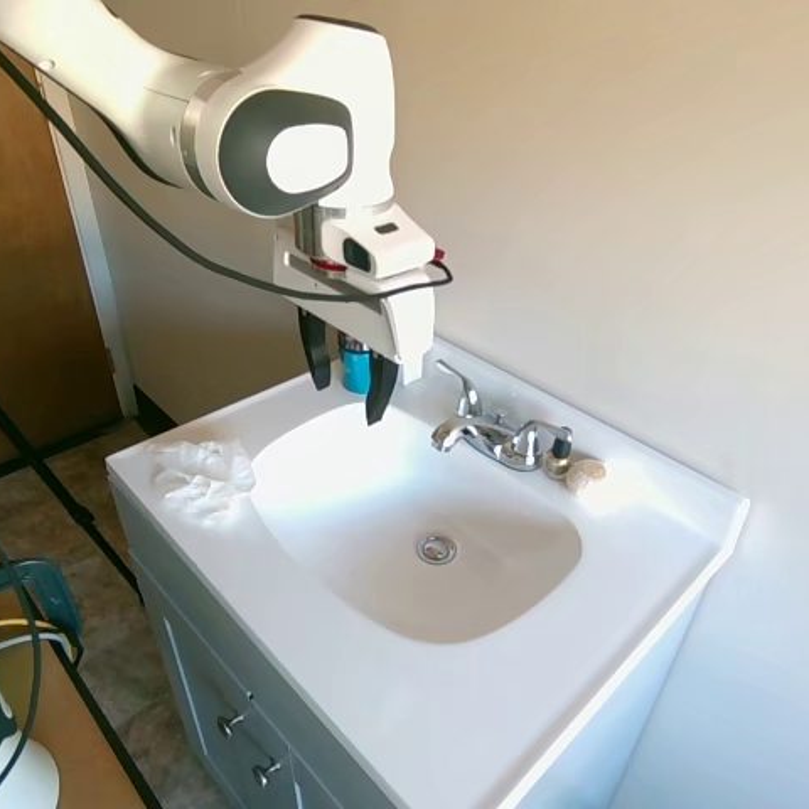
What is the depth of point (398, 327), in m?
0.543
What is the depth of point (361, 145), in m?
0.504
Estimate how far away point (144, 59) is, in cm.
47.1
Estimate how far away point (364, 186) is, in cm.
52.6
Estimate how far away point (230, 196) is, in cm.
45.7
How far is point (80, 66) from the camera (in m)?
0.436
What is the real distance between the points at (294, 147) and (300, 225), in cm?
11.3
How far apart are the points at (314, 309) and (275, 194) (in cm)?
19.1
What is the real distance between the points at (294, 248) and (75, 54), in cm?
23.5
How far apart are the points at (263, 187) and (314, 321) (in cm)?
22.0
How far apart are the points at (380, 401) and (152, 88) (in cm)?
31.8
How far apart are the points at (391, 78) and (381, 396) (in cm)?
27.5
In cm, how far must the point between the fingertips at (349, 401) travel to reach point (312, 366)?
5.5
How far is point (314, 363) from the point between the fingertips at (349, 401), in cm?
5.5
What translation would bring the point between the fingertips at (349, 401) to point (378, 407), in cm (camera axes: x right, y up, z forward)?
3.2, -0.5, -4.6
